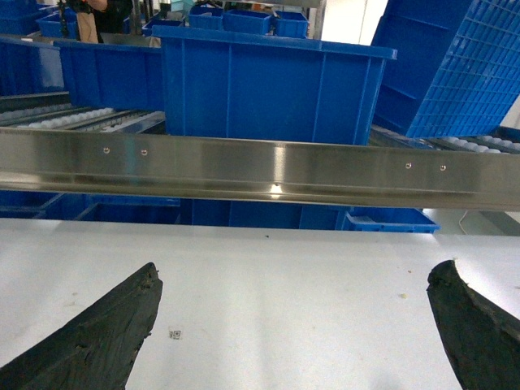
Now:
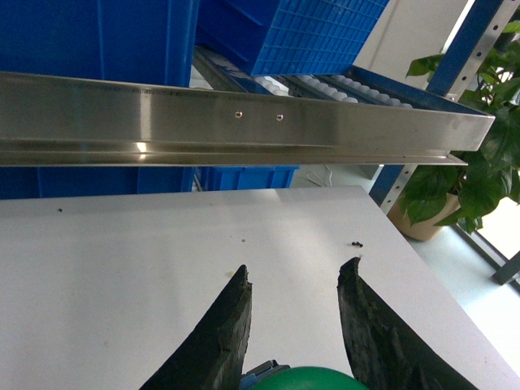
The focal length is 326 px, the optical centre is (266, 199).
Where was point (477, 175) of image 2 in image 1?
out of view
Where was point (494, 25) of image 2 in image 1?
out of view
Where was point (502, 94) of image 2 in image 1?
out of view
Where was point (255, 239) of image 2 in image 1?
[420, 271]
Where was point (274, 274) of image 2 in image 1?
hidden
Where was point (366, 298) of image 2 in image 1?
on the gripper
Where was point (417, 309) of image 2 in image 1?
out of view
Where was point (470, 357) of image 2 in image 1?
out of view
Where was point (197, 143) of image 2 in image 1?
[374, 188]
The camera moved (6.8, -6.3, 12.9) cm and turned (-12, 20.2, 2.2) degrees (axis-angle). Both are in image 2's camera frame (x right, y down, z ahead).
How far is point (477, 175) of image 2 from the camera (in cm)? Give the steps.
Same point in image 1: out of view, so can't triangulate
Depth ≈ 125.2 cm
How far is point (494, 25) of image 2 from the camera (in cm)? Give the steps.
Same point in image 1: out of view, so can't triangulate
Depth ≈ 63.1 cm
